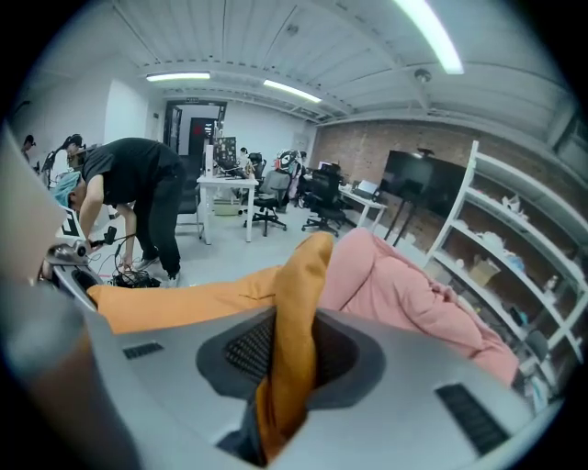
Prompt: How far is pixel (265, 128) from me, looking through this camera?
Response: Approximately 364.2 cm.

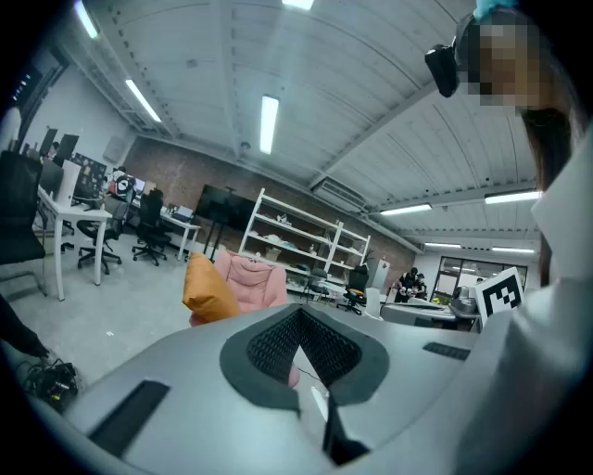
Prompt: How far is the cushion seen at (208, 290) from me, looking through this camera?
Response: Approximately 54.6 cm.

